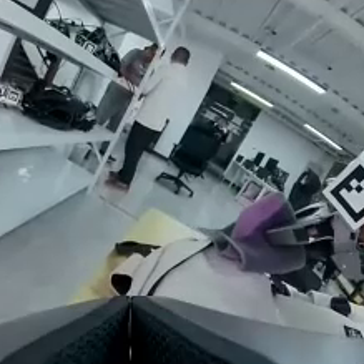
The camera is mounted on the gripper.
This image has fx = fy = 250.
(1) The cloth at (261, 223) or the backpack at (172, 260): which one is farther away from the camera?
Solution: the cloth
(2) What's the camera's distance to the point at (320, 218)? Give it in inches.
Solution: 13.4in
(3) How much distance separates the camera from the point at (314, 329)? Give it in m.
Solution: 0.299m
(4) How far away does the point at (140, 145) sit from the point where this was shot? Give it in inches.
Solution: 105.1in
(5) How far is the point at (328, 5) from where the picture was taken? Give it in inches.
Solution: 90.3in
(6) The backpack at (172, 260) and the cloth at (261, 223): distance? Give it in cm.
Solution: 17.8cm
